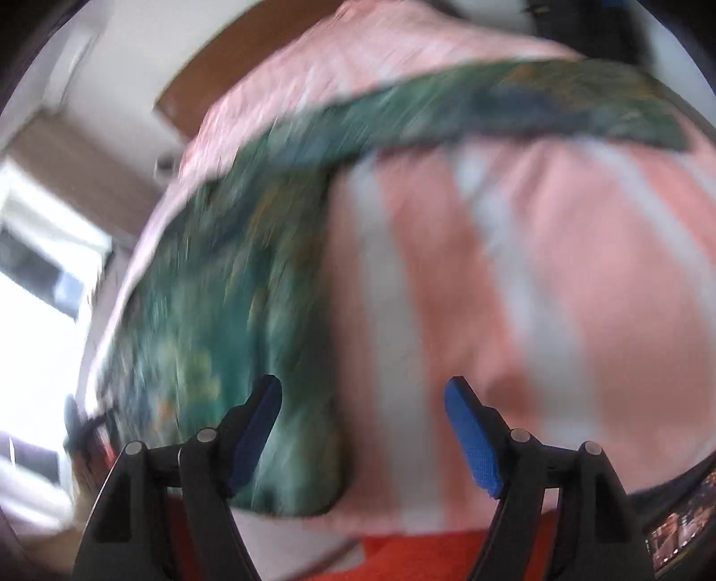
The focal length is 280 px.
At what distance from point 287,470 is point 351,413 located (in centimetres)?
4.7

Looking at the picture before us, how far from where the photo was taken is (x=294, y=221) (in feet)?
0.612

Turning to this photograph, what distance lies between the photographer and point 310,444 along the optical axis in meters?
0.123

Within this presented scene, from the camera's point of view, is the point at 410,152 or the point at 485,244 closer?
the point at 485,244

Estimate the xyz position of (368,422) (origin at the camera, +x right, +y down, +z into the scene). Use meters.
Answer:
(0.004, 0.059, 0.132)

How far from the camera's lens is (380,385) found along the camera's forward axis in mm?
137

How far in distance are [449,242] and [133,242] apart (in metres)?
2.558

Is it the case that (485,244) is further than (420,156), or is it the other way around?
(420,156)

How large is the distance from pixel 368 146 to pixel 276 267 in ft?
0.501

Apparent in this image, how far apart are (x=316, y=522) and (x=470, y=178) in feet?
0.797

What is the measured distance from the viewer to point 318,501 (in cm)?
11.2

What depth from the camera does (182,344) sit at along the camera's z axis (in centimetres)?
22.2

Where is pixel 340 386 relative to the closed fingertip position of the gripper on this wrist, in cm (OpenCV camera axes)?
(-1.1, 0.8, 1.8)

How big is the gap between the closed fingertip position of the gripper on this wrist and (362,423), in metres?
0.024

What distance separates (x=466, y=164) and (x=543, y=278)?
103mm

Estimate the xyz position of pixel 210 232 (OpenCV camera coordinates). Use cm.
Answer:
(-18.7, -9.4, 29.9)

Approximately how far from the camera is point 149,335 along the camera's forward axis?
30.0cm

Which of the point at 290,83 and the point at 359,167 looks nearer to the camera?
the point at 359,167

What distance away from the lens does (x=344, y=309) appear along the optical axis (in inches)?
6.57

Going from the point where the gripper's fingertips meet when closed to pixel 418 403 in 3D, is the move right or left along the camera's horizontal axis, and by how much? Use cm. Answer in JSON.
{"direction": "right", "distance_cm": 2.7}

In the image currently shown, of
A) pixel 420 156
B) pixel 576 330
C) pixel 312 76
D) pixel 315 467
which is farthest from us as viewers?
pixel 312 76

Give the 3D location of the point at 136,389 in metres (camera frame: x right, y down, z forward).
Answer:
(-0.311, 0.116, 0.274)

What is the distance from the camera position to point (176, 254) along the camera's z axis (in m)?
0.375

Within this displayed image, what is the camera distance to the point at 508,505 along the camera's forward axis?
0.042 m

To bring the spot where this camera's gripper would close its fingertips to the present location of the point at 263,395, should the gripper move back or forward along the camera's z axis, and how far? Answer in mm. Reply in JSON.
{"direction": "back", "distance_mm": 37}

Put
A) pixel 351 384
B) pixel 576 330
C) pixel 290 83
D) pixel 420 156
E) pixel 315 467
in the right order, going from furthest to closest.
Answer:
pixel 290 83
pixel 420 156
pixel 351 384
pixel 315 467
pixel 576 330

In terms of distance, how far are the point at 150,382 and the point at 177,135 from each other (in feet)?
7.714
